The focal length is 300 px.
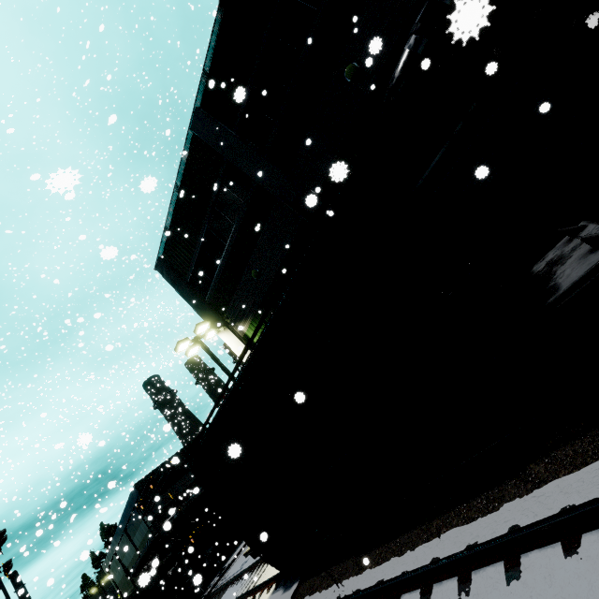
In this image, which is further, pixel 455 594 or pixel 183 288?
pixel 183 288

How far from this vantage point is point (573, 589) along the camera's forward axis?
281cm

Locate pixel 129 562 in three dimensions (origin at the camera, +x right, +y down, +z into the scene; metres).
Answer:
(-20.88, 32.38, 36.81)

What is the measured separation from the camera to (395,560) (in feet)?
18.9

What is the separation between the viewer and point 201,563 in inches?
1050

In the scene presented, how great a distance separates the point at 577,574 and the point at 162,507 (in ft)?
113

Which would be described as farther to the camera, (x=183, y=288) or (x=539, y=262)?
(x=183, y=288)

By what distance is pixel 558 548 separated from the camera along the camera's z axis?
3199 mm

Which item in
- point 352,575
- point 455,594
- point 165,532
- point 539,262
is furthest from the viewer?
point 165,532

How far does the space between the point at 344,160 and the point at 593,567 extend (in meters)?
10.4

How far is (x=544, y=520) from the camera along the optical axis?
3.33 m

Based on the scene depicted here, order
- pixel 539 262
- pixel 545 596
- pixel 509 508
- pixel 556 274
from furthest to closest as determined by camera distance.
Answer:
pixel 539 262 > pixel 556 274 > pixel 509 508 > pixel 545 596

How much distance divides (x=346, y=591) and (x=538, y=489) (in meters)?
4.73

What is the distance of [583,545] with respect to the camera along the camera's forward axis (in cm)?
299

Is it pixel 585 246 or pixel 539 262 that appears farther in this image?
pixel 539 262

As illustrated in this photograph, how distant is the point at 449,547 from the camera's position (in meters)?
4.70

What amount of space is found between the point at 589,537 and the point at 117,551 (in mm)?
53462

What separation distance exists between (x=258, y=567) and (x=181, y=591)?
2399 cm

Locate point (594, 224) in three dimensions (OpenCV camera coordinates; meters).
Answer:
(4.90, -1.25, 4.97)

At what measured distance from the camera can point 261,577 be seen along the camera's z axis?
1248 cm

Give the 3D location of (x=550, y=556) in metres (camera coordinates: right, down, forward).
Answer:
(2.68, 2.74, 3.20)

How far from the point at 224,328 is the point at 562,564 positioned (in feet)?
46.3

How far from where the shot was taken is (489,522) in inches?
175
